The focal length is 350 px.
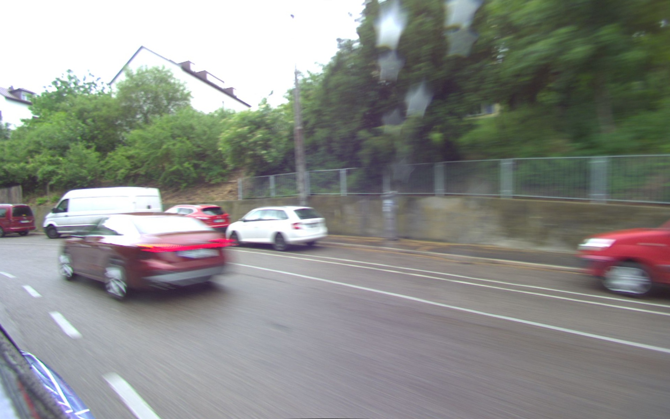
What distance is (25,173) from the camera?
26018mm

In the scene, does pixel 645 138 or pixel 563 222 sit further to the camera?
pixel 645 138

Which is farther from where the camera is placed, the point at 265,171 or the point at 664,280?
the point at 265,171

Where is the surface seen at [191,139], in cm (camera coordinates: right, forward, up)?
(-945, 2384, 460)

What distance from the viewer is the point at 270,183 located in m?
19.5

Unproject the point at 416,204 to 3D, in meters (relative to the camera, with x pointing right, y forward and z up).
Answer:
(3.20, 12.84, 0.15)

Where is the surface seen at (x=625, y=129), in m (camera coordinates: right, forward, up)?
(8.70, 10.22, 2.25)

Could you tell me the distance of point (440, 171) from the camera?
13873 millimetres

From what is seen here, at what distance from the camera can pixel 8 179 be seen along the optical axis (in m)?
26.2

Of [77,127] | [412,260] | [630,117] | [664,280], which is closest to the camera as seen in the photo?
[664,280]

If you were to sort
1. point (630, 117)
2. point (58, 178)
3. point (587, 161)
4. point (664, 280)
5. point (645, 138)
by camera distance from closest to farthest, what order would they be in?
point (664, 280) < point (587, 161) < point (645, 138) < point (630, 117) < point (58, 178)

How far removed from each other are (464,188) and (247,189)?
13.1 m

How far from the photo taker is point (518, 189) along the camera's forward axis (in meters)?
11.3

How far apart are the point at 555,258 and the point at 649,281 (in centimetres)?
301

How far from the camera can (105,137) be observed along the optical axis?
29157 millimetres

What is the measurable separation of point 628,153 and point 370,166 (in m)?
8.18

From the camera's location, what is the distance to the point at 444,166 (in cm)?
1407

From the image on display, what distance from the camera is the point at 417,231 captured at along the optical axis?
12.6 metres

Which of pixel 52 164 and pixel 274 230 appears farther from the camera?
pixel 52 164

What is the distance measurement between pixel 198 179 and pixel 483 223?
755 inches

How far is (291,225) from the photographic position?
11.3 m

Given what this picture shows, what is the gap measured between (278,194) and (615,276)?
51.0 ft

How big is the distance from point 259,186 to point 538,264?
15.5 meters
